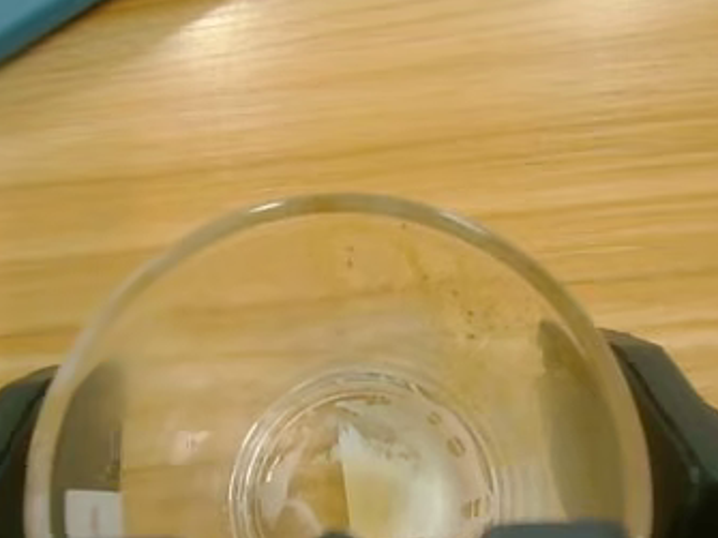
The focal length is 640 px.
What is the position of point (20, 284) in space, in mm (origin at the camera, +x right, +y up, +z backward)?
(-94, -4, -176)

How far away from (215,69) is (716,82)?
135 millimetres

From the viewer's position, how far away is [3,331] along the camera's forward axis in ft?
0.56

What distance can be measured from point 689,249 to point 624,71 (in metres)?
0.05

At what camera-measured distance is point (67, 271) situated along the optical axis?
0.18 meters

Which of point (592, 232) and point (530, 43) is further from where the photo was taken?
point (530, 43)

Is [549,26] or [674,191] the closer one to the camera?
[674,191]

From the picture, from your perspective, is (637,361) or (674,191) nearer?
(637,361)

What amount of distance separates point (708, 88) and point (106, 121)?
0.16m

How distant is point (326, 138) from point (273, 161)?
0.052 feet

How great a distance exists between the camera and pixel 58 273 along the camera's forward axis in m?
0.18

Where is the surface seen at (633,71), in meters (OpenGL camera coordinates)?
(0.072, 0.050, -0.184)

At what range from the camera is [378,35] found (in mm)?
195

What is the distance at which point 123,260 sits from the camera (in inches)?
6.95

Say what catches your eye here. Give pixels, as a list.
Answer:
- clear drinking glass [331, 416]

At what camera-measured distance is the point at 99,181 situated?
0.610 feet

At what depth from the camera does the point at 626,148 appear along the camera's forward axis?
0.18 meters

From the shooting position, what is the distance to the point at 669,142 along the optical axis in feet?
0.58
